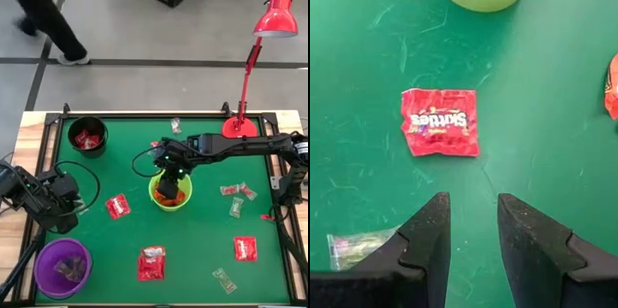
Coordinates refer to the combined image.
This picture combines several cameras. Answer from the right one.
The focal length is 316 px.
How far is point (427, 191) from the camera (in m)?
0.319
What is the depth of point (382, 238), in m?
0.306
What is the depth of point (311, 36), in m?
0.344
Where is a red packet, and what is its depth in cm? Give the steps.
Location: (439, 120)
Edge pixels: (403, 122), (476, 122)
Span in the image = 476 - 403 = 73 px
True span ≈ 7.6 cm
Distance = focal length * true span / span in the image = 316 * 7.6 / 73 = 32.9 cm
